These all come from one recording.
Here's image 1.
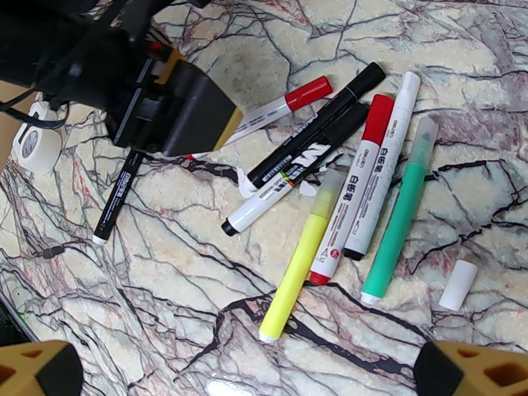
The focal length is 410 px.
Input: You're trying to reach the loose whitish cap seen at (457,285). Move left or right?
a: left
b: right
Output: b
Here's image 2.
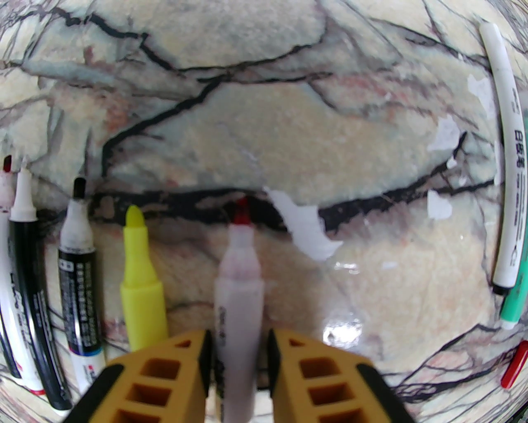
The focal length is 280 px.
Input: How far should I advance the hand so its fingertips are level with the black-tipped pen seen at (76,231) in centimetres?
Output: 1.0 cm
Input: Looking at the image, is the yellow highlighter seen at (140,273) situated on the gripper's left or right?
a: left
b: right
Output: a
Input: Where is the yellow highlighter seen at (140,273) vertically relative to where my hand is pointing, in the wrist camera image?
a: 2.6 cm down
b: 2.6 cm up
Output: b
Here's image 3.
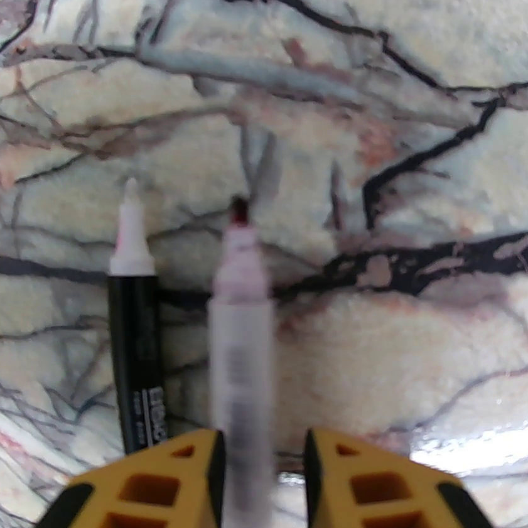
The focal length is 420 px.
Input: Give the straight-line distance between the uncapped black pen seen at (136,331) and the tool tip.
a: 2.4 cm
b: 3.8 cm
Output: b
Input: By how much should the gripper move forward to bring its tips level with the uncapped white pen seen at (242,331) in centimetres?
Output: 1.6 cm
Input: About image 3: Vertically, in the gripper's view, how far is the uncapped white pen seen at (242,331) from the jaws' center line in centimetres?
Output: 1.8 cm up
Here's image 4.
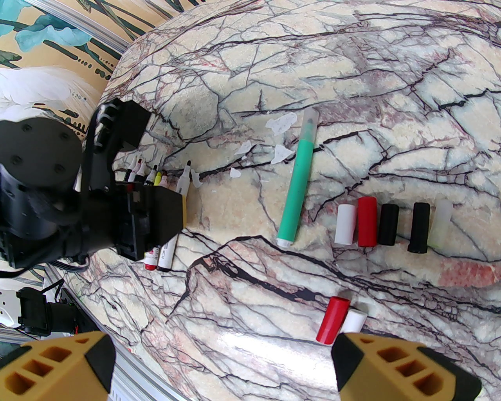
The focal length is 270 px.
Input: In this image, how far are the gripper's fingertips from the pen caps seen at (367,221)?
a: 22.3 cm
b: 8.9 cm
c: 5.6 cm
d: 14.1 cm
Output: d
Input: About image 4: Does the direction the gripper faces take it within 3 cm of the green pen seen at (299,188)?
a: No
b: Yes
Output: a
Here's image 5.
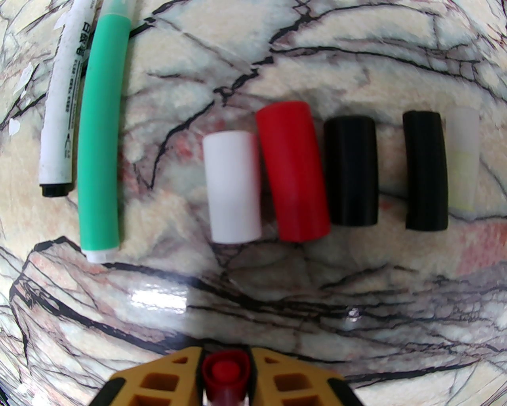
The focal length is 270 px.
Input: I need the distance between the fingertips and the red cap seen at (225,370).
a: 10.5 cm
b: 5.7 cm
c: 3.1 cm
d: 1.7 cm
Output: d
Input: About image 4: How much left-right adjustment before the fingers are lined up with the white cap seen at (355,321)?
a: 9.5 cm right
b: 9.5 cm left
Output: a
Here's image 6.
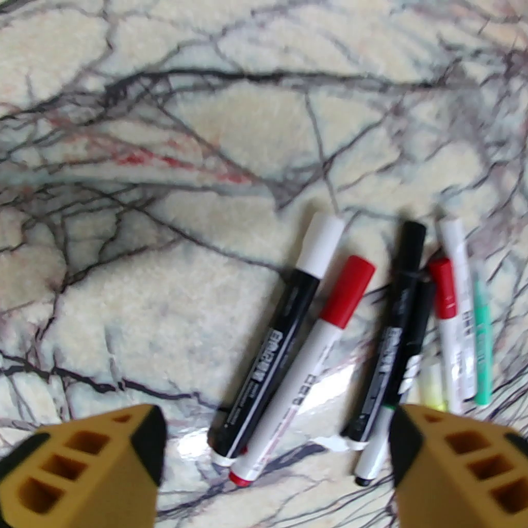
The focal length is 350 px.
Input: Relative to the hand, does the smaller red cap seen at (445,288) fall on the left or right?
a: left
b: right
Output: b
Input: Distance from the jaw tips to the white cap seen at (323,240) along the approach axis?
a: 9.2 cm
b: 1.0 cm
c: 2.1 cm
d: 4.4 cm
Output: a
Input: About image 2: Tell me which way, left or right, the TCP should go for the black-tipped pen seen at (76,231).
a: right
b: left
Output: b
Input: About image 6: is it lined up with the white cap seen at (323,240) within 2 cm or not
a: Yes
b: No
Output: b
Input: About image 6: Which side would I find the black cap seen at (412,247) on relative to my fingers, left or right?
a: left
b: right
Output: b
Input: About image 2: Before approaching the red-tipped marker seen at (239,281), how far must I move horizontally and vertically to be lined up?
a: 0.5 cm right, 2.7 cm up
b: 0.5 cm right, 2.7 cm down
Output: a
